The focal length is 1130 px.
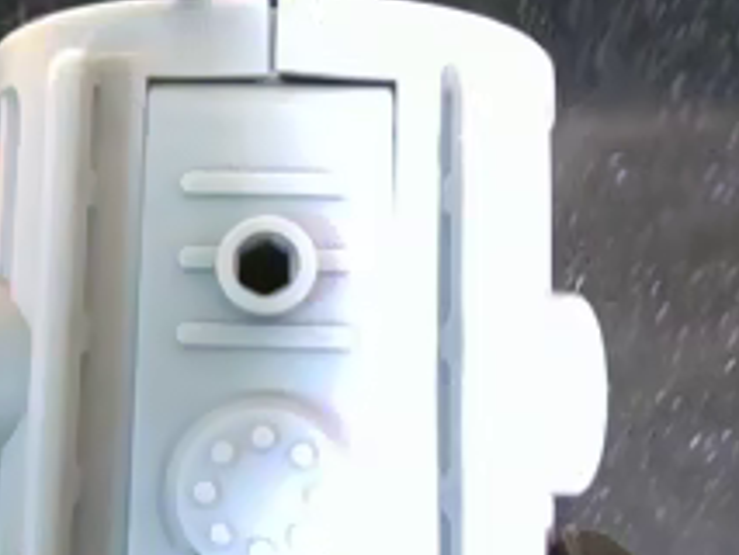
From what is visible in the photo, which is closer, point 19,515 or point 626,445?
point 19,515

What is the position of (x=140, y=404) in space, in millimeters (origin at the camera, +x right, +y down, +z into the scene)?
(-17, 9, 81)

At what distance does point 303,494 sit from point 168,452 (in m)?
0.010

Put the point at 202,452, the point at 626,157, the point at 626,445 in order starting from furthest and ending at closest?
the point at 626,157 → the point at 626,445 → the point at 202,452

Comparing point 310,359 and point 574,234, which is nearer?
point 310,359

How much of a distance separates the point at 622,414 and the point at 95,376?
17.2 cm

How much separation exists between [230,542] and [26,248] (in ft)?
0.090

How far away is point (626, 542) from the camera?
229mm

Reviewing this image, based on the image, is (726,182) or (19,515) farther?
(726,182)

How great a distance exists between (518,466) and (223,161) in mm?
31

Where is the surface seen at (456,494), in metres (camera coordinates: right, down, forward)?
(0.006, 0.016, 0.084)

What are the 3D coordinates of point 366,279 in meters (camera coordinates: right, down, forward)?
(-0.001, 0.000, 0.085)

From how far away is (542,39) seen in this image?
264 mm

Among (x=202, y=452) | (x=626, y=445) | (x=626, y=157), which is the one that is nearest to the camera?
(x=202, y=452)

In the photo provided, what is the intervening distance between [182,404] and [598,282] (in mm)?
176

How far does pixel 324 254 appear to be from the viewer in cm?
8.5

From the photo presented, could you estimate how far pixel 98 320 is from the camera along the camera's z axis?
82 millimetres

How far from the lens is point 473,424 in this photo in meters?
0.085

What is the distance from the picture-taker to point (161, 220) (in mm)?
83

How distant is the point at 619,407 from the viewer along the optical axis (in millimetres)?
238

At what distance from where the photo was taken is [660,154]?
0.258 m

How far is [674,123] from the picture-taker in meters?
0.261

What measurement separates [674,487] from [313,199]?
6.60 inches
